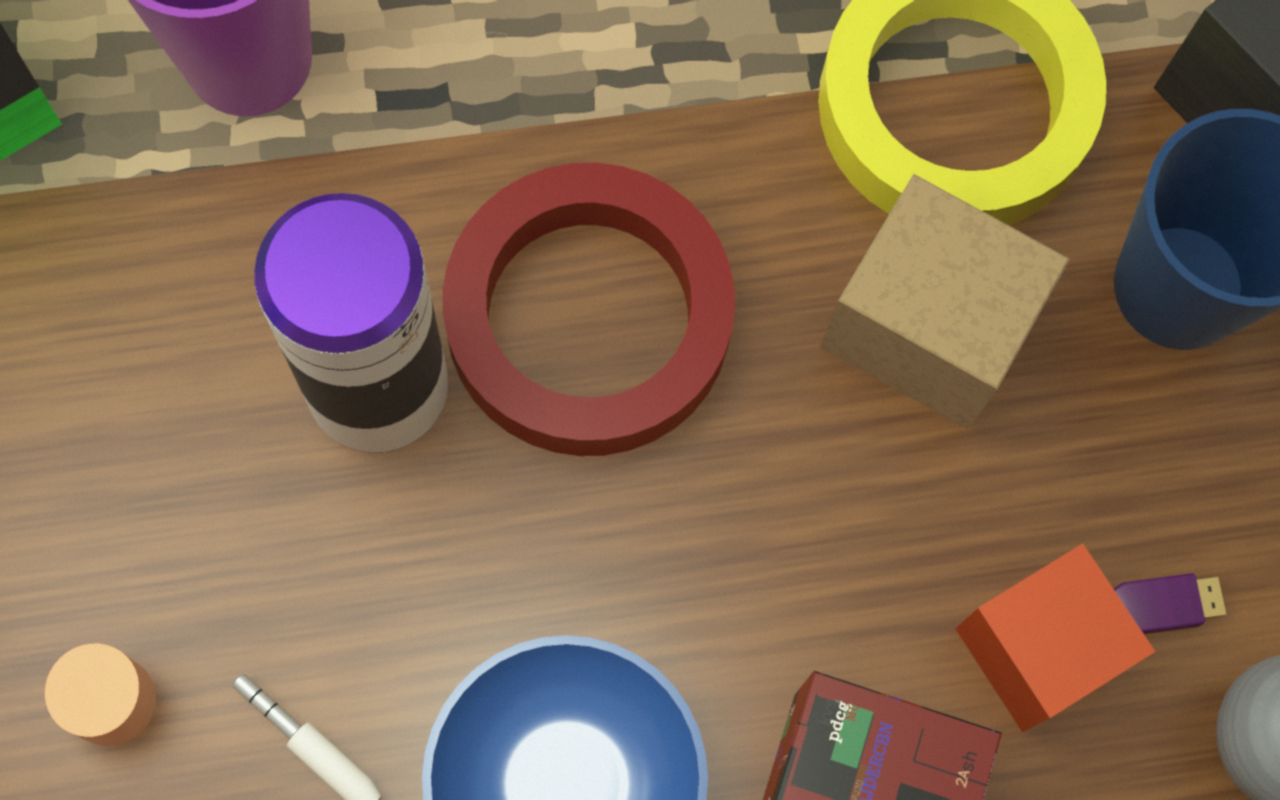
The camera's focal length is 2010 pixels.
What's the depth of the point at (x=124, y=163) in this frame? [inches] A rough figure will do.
31 in

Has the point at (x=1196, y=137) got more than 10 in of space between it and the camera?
Yep

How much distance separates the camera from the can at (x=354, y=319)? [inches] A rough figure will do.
24 in

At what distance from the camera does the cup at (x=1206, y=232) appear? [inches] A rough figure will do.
31 in

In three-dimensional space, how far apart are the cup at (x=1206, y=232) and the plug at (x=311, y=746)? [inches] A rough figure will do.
15 in

